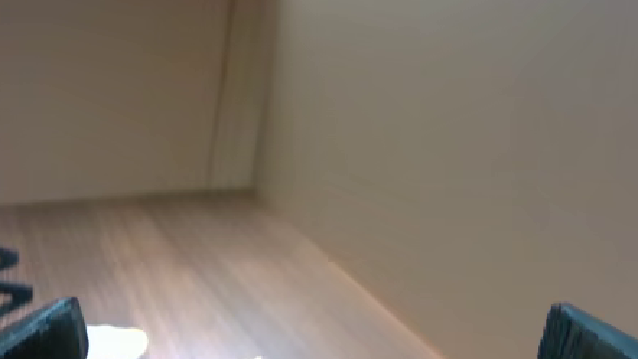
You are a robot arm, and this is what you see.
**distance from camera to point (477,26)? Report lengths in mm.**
About 606 mm.

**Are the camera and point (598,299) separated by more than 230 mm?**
yes

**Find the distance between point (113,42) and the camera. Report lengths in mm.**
Looks like 889 mm.

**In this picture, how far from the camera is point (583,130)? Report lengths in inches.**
I'd estimate 19.9 in.

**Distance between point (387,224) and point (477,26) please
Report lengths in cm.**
33.8 cm or so.

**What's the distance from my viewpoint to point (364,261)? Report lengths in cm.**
The depth is 83.3 cm.

